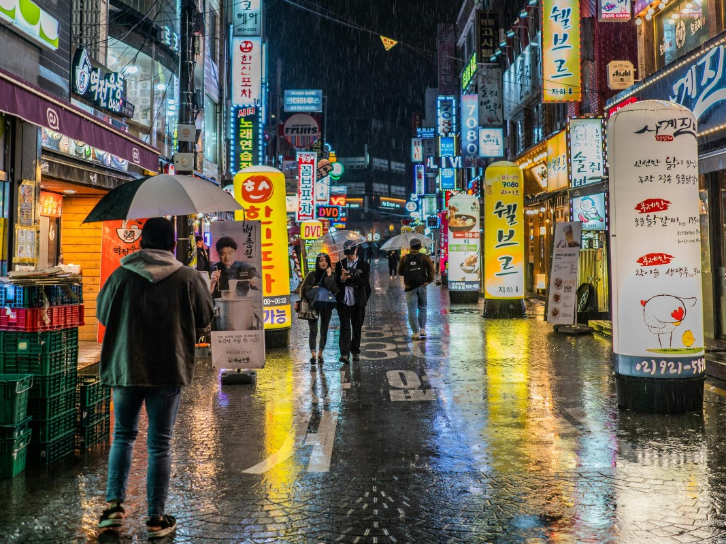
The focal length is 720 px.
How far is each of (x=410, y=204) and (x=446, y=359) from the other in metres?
67.5

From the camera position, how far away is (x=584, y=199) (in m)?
18.2

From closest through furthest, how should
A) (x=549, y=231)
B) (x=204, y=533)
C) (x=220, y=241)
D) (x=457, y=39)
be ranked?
(x=204, y=533)
(x=220, y=241)
(x=549, y=231)
(x=457, y=39)

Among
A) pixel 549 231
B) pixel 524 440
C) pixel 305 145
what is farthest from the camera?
pixel 305 145

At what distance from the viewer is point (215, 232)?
10168mm

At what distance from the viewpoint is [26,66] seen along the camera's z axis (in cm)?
1069

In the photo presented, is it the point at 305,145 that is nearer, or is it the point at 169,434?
the point at 169,434

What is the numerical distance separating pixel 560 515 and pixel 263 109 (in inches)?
1211

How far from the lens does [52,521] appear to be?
15.8 feet

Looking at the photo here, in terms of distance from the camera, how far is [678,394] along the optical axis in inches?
312

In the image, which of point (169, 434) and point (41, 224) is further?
point (41, 224)

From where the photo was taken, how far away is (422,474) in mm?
5854

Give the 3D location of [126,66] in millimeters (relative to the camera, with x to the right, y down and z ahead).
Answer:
(-5425, -4717, 16586)

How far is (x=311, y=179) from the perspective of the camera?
36.4m

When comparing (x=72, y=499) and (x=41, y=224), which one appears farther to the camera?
(x=41, y=224)

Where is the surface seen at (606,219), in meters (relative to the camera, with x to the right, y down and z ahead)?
(5.77, -1.23, 16.99)

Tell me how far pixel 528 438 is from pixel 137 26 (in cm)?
1371

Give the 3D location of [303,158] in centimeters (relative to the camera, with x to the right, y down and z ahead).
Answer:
(-301, -581, 3676)

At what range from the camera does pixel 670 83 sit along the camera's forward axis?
13839 mm

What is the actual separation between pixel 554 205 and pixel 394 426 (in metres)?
17.9

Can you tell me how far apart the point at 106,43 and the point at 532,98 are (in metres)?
17.7

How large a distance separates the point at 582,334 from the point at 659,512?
10682 mm

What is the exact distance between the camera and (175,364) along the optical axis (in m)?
4.70
